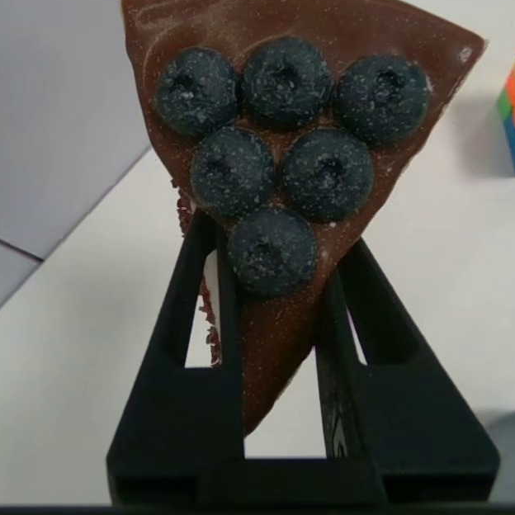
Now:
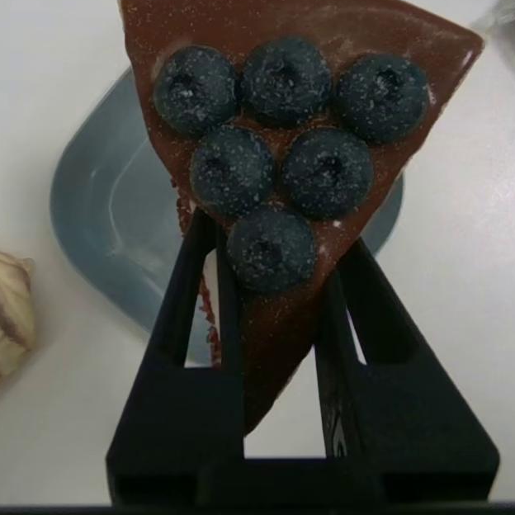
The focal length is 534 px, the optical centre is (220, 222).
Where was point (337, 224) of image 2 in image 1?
on the gripper
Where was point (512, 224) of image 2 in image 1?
out of view
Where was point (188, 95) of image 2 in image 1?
moved
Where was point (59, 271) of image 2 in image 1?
out of view
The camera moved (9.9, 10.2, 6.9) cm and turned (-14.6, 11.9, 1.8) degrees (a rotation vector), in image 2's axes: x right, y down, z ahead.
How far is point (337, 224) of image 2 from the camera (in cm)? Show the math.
Match in image 1: it moves with the camera, so can't triangulate
Depth: about 9.1 cm
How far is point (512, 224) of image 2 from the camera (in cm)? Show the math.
Match in image 1: out of view, so can't triangulate
Depth: about 24.5 cm
